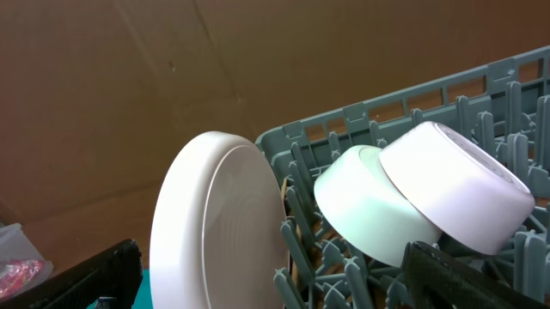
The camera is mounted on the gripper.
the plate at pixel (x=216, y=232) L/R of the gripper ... left
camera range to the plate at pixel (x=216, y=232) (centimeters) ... 16.5
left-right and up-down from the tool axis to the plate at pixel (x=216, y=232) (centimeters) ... 3.4 to the left, 4.0 down
